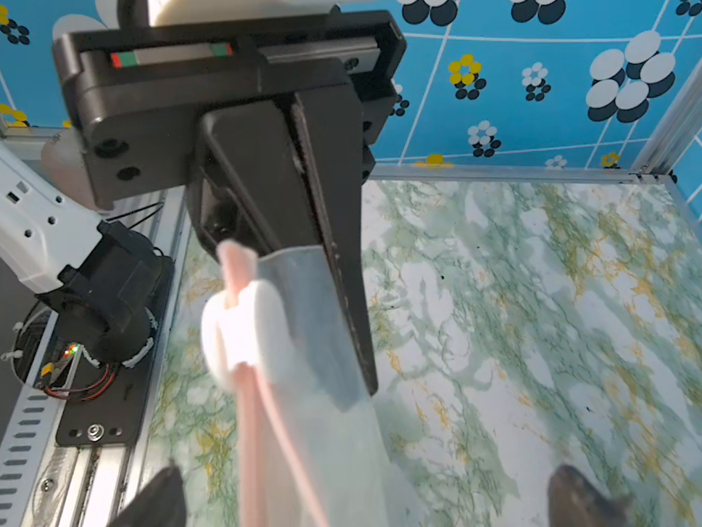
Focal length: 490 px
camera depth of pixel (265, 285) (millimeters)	108
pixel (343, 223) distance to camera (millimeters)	135
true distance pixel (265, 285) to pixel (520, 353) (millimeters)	523
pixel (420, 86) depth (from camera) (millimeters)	650
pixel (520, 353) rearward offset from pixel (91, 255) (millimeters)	152
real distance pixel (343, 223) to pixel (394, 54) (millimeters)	64
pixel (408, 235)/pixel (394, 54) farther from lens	pixel (408, 235)
